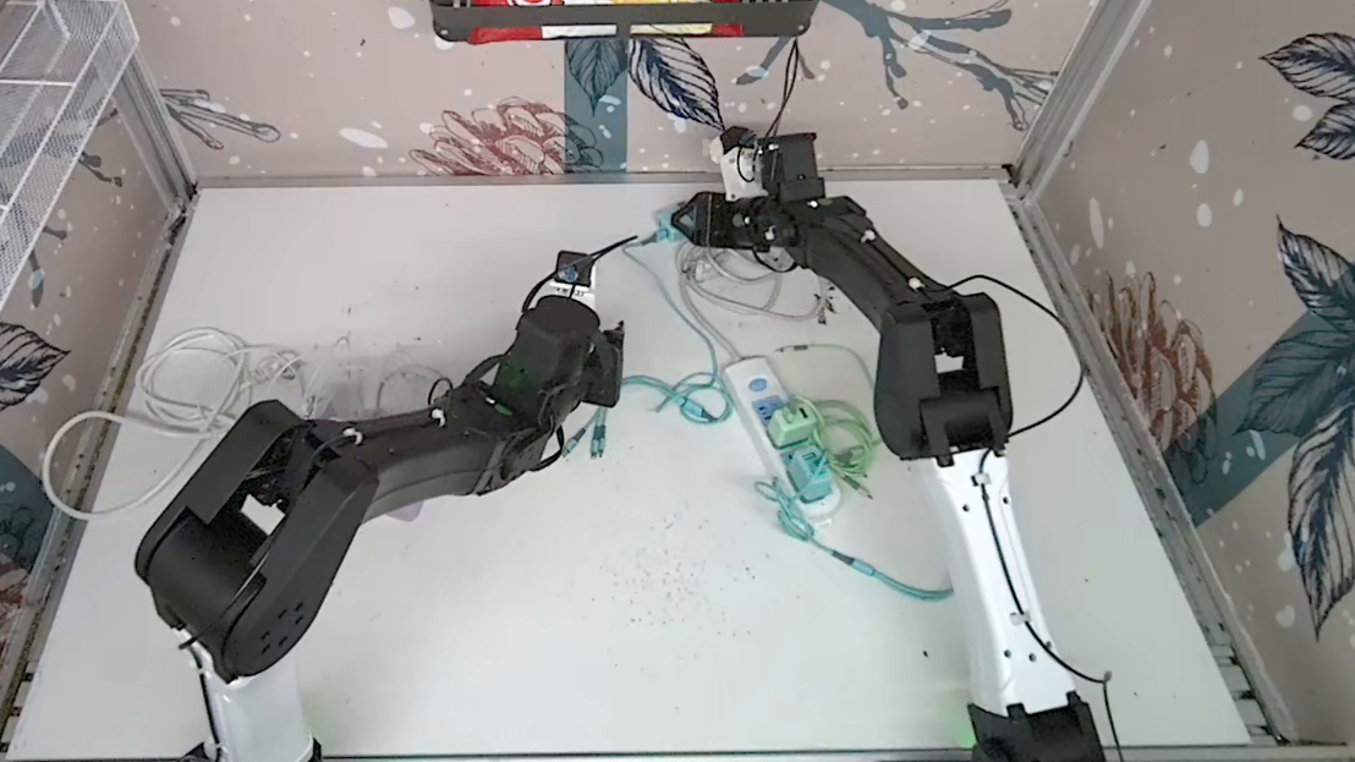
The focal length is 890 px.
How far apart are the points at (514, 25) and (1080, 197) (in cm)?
81.7
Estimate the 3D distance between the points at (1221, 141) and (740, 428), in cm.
58.9
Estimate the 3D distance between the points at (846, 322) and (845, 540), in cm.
28.9
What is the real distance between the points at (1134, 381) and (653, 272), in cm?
58.6
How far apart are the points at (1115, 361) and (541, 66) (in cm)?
81.0
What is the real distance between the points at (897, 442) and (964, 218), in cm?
59.2
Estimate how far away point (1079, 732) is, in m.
0.659
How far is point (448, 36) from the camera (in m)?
0.951
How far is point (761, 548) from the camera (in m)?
0.898
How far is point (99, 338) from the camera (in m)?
1.126
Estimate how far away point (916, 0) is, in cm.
110.1
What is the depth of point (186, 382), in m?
1.037
